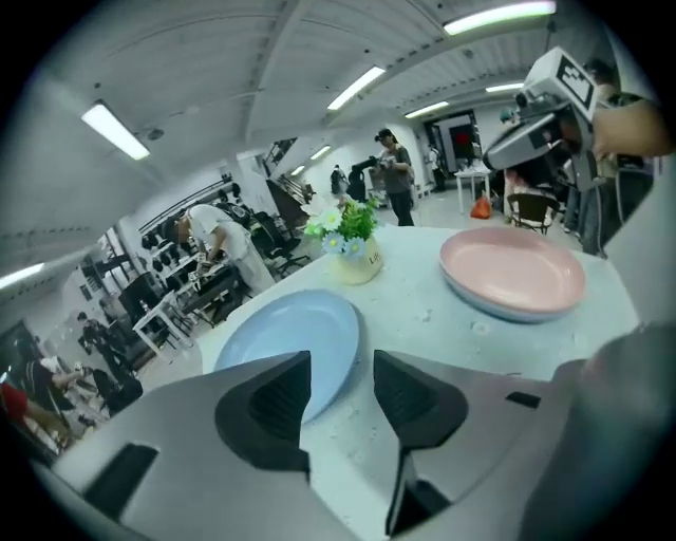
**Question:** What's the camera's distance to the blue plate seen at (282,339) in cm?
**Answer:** Relative to the camera, the blue plate seen at (282,339) sits at a depth of 26.6 cm.

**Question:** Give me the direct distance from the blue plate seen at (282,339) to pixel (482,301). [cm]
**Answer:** From the blue plate seen at (282,339) to pixel (482,301) it is 31.3 cm.

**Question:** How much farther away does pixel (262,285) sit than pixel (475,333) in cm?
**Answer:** With pixel (475,333) set to zero depth, pixel (262,285) sits at 146.6 cm.

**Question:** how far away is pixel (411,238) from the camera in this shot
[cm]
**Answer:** The camera sees pixel (411,238) at a depth of 43.8 cm.

